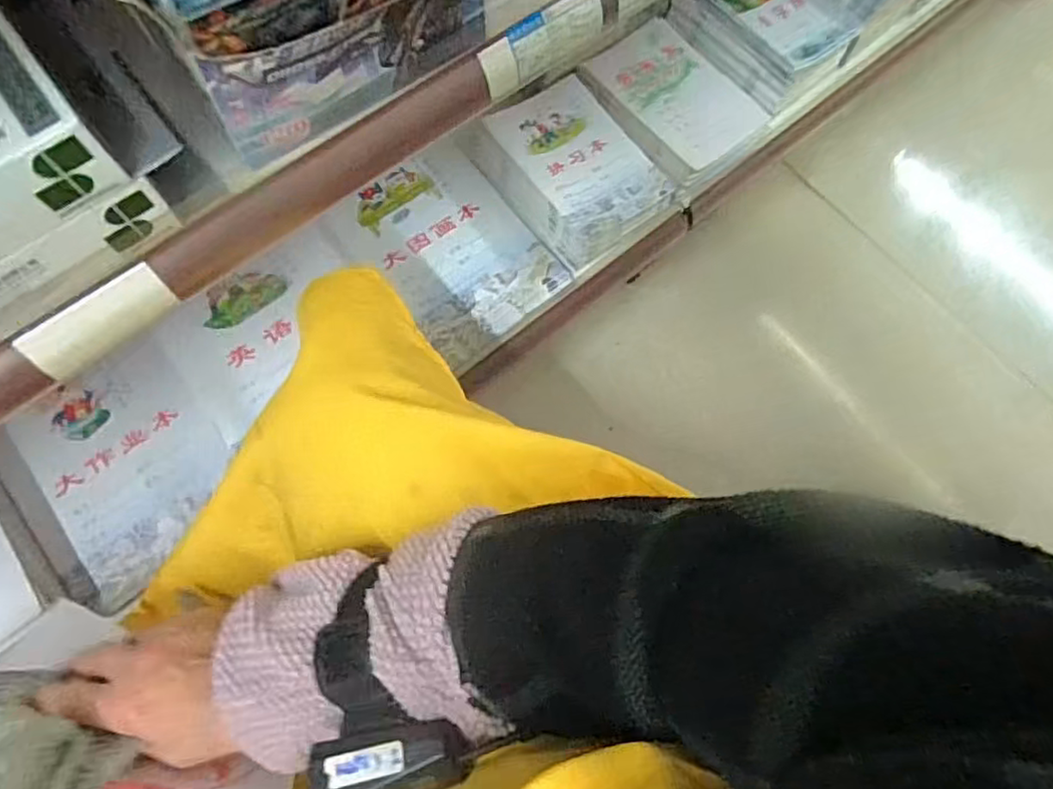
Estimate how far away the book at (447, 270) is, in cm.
71.0
